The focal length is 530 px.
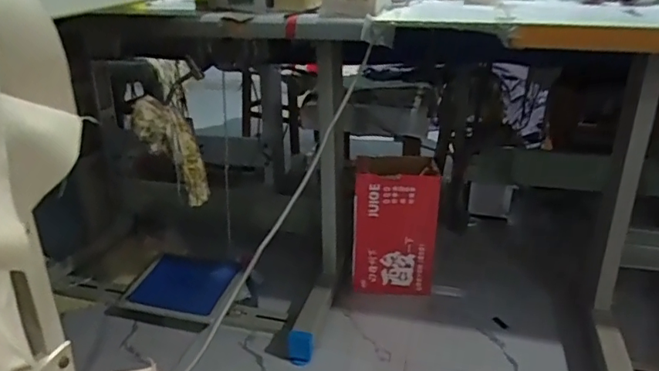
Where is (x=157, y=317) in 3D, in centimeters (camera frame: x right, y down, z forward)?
(-43.6, 33.4, 133.6)

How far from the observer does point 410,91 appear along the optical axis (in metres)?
2.468

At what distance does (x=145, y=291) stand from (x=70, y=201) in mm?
449

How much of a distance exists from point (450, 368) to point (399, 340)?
0.444 ft

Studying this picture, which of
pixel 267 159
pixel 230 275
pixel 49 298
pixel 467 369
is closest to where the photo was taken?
pixel 49 298

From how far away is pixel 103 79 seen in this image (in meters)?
2.175

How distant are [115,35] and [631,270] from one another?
1.397 meters

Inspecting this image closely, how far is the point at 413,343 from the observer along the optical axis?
4.175 ft

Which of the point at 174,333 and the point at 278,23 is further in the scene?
the point at 174,333

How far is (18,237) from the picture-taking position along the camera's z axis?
375 millimetres

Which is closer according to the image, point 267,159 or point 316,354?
point 316,354

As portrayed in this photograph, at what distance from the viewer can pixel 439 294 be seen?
152.0 centimetres

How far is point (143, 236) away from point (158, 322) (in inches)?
18.55

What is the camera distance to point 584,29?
849 mm

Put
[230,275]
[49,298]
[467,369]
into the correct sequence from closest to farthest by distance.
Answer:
1. [49,298]
2. [467,369]
3. [230,275]

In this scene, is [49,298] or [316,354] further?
[316,354]

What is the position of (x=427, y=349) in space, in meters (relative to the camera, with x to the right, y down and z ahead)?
(0.233, 0.391, 1.252)

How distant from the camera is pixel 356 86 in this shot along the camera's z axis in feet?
9.241

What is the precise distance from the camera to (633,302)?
133.5 centimetres

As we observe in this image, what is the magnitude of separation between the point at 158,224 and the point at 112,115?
957 millimetres

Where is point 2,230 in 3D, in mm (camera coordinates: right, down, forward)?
(-230, 32, 370)

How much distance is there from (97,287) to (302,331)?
661mm

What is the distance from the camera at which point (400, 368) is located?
1.193 m
